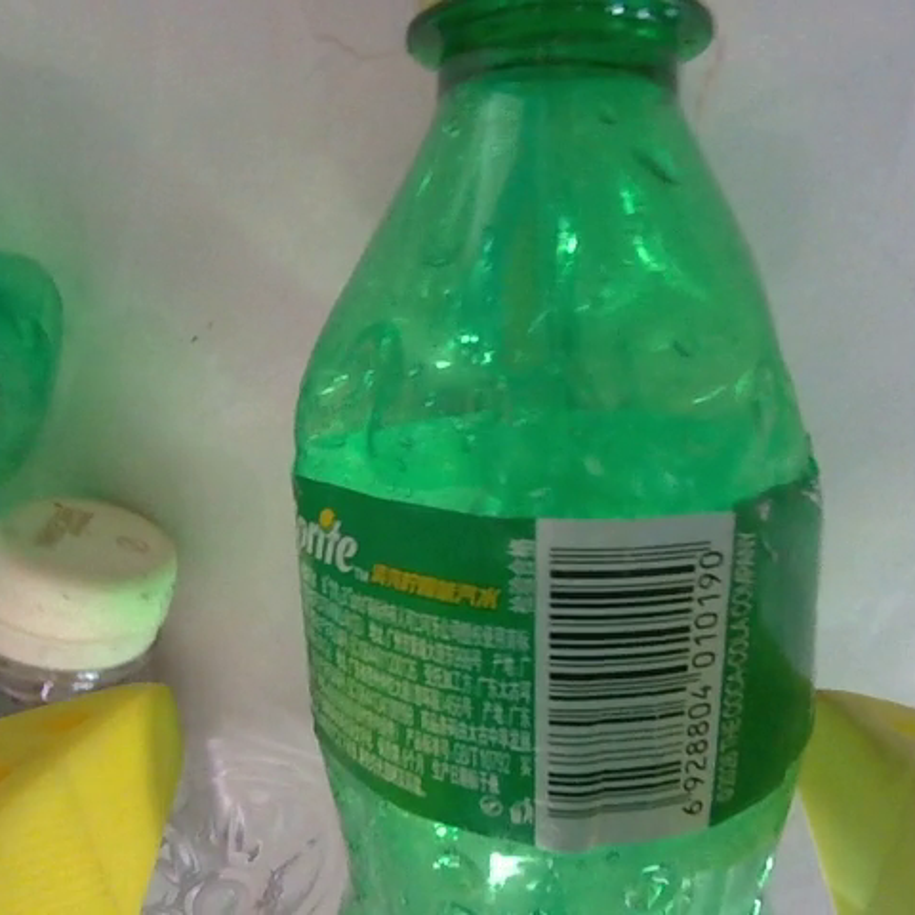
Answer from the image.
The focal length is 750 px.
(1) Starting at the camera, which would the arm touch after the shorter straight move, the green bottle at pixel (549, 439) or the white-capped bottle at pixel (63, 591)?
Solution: the green bottle
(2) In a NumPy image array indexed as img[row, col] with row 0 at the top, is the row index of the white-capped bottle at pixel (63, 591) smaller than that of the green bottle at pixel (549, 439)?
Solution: no
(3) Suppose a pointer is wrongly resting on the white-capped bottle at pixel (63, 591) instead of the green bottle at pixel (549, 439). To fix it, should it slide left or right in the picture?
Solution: right
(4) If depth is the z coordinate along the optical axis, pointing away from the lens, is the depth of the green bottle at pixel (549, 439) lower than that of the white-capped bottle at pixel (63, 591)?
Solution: yes
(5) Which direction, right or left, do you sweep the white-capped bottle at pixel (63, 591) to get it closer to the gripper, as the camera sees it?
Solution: right
